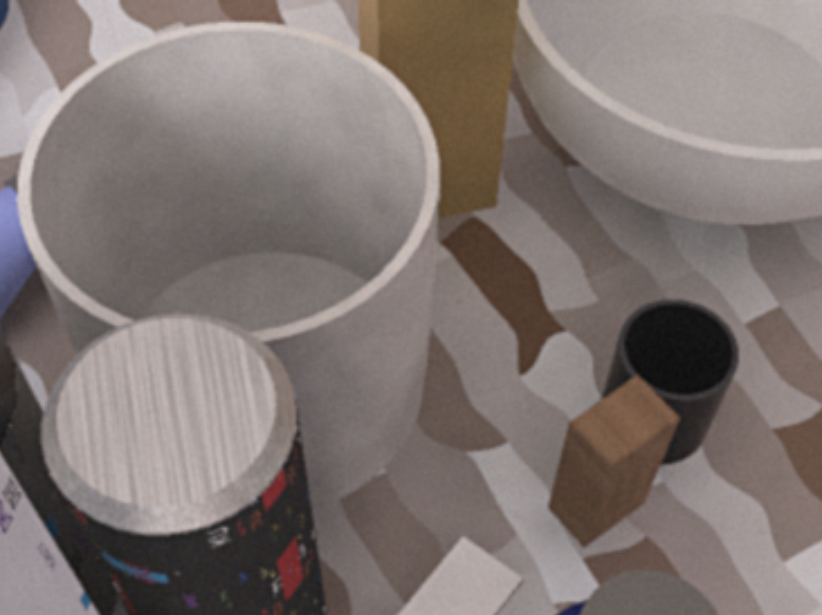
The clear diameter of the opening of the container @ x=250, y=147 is 10 centimeters.
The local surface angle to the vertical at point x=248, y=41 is 2 deg.
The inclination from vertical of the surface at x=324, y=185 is 1 deg.
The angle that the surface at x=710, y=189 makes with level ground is 82 deg.
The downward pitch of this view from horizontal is 55 deg.
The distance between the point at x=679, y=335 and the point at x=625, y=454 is 7 centimeters.
